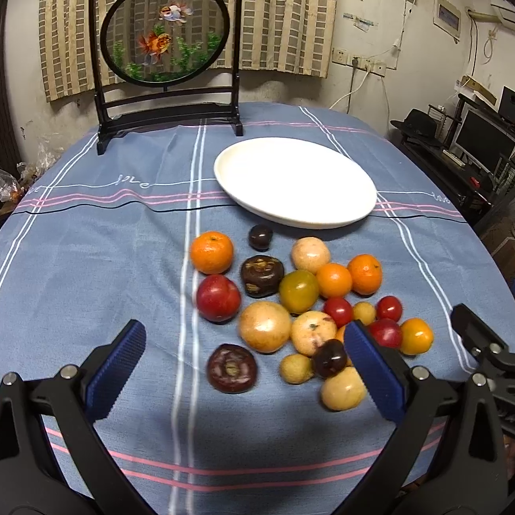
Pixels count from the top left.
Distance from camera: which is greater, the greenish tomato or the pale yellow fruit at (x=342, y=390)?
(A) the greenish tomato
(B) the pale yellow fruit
A

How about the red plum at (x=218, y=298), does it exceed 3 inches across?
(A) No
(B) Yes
A

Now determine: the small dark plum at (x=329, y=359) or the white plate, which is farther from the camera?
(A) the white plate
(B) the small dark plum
A

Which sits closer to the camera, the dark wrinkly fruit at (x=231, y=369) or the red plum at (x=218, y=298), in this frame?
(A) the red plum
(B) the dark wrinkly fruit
B

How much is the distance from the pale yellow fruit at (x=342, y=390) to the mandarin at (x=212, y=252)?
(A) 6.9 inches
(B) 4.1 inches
A

